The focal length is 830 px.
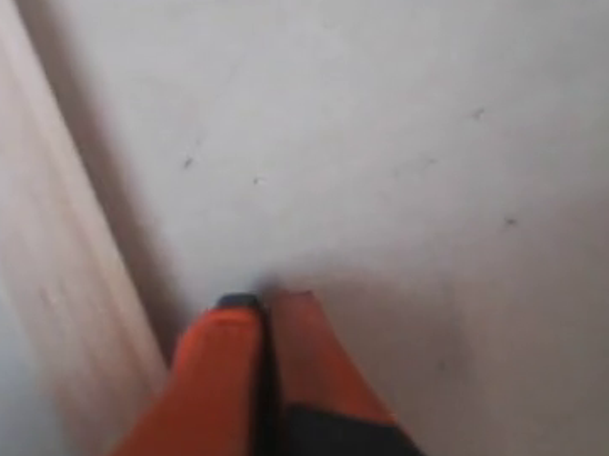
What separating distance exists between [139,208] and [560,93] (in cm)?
7.1

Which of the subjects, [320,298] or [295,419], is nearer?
[295,419]

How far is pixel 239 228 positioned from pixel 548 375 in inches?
2.22

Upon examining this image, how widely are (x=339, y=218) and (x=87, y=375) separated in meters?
0.044

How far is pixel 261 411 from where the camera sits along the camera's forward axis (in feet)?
0.335

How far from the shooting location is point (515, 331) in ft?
0.457

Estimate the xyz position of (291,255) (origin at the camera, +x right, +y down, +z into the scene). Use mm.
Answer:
(-2, 4, 130)

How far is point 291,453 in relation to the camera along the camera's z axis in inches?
3.22

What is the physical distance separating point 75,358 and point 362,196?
0.049 metres

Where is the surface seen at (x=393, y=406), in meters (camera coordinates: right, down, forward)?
(0.014, 0.028, 0.136)

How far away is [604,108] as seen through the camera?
0.458 ft

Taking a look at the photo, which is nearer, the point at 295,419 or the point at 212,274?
the point at 295,419

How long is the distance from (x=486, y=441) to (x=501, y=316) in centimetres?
2.0

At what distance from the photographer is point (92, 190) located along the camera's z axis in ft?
0.393

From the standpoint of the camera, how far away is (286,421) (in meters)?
0.088

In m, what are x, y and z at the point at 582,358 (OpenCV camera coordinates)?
(0.045, 0.021, 0.143)

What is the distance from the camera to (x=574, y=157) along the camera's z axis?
0.457ft

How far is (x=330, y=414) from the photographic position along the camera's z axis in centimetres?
8.7

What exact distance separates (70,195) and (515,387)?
0.077 m

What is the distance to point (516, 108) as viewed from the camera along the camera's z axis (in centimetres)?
13.6

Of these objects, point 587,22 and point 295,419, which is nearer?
point 295,419
